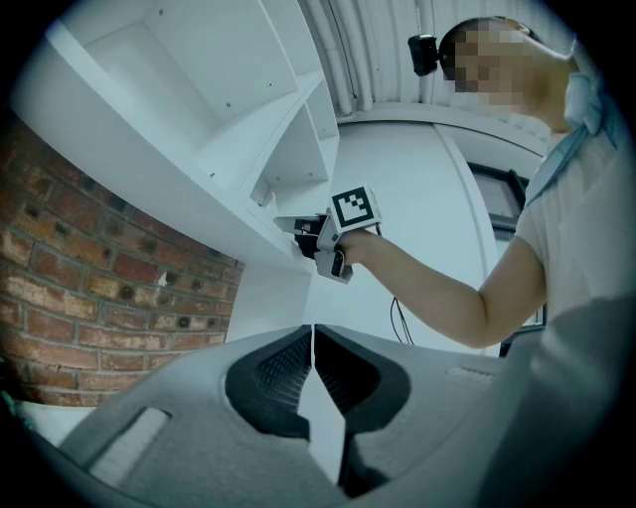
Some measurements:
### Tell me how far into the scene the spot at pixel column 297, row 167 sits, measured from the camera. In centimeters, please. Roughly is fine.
Roughly 45 cm.

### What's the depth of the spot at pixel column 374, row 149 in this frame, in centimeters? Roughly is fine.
Estimated at 96 cm.

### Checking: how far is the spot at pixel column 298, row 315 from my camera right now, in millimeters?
Estimated at 372 mm.

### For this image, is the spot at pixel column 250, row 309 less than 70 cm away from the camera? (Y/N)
Y

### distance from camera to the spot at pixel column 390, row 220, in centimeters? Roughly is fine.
72 cm, roughly.

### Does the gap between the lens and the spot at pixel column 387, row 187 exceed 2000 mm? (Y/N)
N

